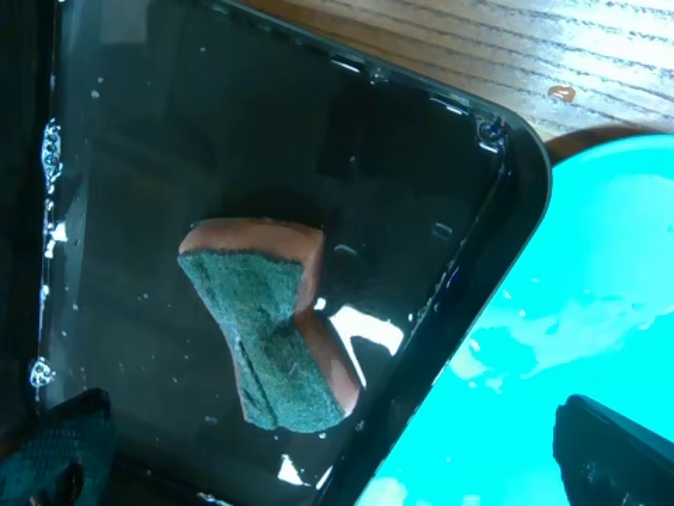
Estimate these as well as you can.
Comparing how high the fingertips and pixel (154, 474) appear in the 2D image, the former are higher.
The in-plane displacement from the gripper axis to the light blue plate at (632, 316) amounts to 11.3 centimeters to the right and 2.5 centimeters down.
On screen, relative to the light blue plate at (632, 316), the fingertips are lower.
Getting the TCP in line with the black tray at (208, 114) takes 4.8 centimeters to the left and 4.4 centimeters up.
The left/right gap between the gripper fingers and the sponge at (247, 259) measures 3.1 centimeters to the left.
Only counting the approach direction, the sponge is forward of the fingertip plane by 7.7 centimeters.
